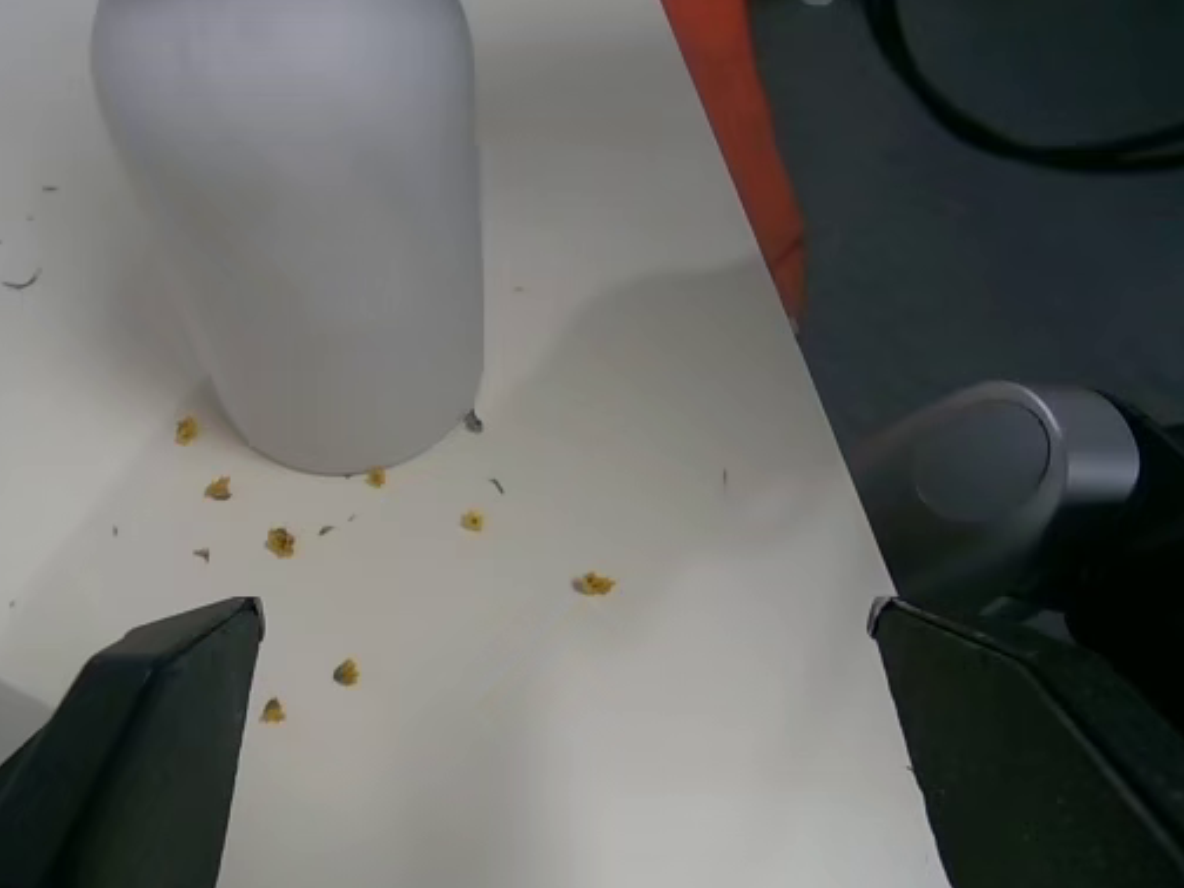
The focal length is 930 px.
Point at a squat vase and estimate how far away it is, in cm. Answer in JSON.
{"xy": [299, 231], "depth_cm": 17.6}
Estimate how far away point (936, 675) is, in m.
0.089
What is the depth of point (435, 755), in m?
0.205
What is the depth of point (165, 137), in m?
0.164
